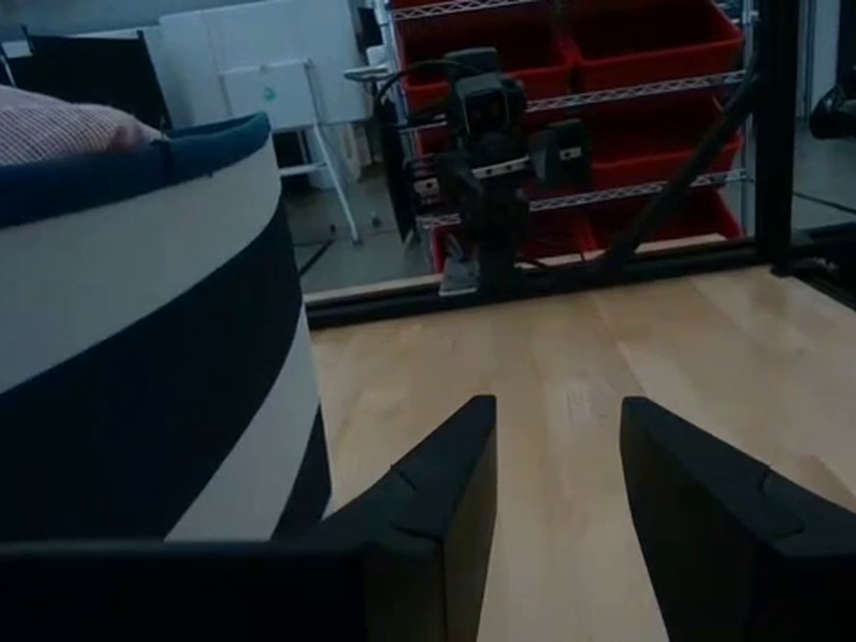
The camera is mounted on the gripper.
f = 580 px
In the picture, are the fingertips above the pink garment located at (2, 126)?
no
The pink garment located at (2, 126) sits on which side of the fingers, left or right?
left
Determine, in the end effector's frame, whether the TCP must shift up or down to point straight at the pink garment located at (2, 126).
up
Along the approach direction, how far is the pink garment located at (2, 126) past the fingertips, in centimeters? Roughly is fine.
approximately 2 centimeters
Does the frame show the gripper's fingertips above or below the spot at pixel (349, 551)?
above
